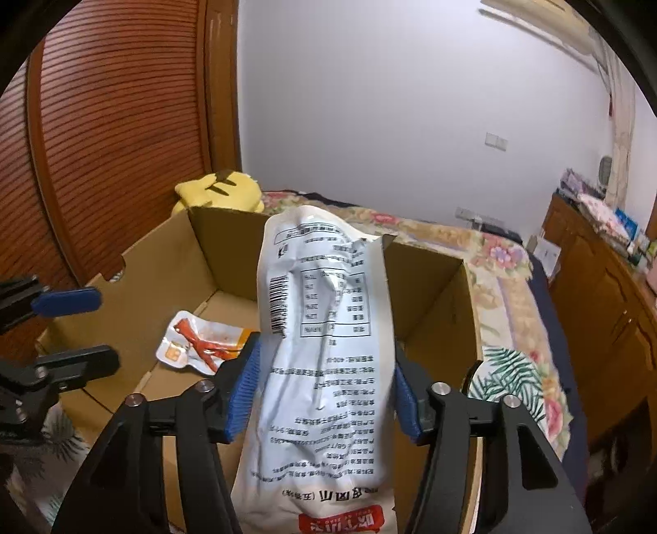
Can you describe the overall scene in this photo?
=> A gripper with dark arms and blue pads is positioned around a tall printed packet in front of an open cardboard box, which has a smaller packet inside it. Behind the box is a bed with patterned covers and a yellow plush item, set in a room with a pale wall. Wooden slatted panels stand on the left and a wooden cabinet with items on top is on the right.
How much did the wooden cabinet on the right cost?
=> The photo can't show its price.
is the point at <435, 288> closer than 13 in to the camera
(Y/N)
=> Y
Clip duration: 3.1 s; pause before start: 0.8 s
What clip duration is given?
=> The clip duration is given as 3.1 s.
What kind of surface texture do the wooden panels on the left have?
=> Horizontal ridges or slats
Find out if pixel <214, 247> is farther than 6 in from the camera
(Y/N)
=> Y
